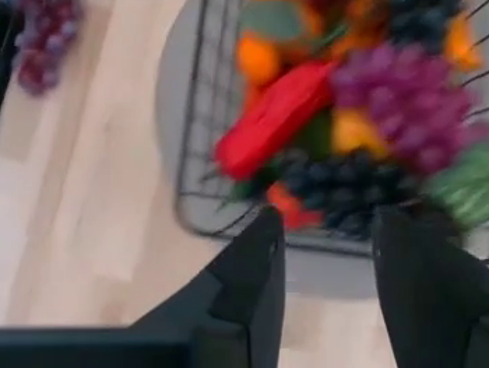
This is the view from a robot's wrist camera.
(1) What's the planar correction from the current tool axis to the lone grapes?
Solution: left 242 mm, then up 23 mm
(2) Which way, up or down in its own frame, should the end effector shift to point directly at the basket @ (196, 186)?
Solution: down
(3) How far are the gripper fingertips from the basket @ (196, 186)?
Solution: about 344 mm
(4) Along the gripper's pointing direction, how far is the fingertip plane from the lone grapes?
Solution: about 364 mm
